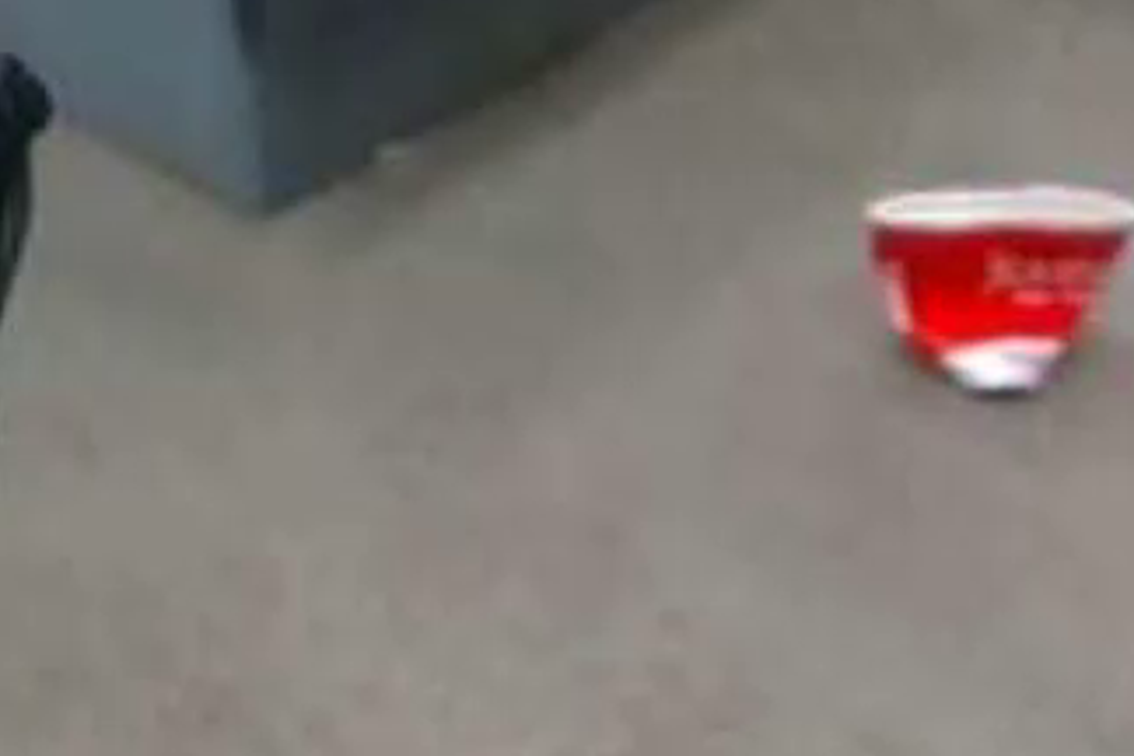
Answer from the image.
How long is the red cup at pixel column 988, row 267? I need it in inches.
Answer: close to 4.9 in
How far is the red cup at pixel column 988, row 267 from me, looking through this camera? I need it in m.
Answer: Around 0.992 m.
